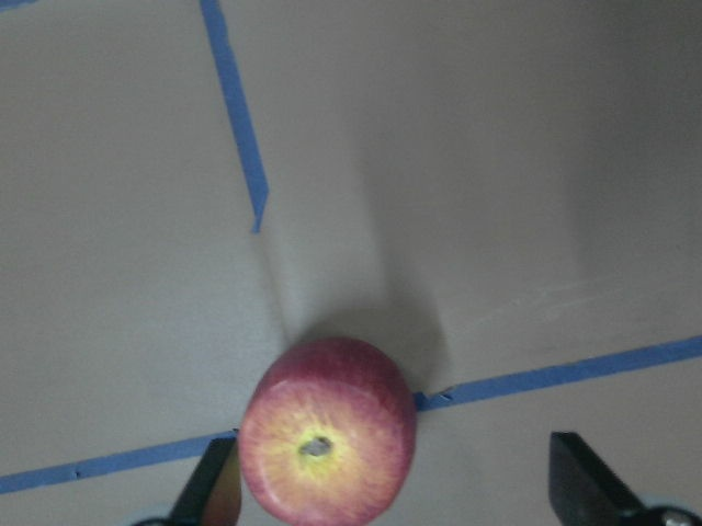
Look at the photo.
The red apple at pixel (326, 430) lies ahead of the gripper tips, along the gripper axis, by 3 centimeters.
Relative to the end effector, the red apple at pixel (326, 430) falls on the left.
